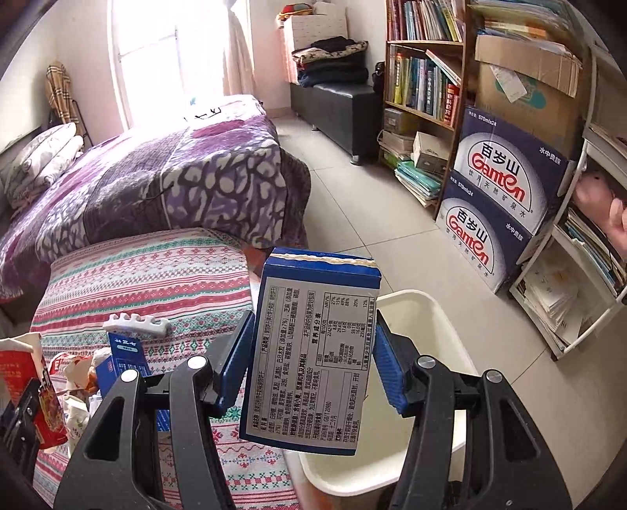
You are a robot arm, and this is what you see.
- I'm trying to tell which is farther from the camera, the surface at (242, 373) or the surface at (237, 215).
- the surface at (237, 215)
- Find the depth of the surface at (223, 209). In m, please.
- 0.486 meters
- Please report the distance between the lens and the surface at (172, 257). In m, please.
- 0.380 meters
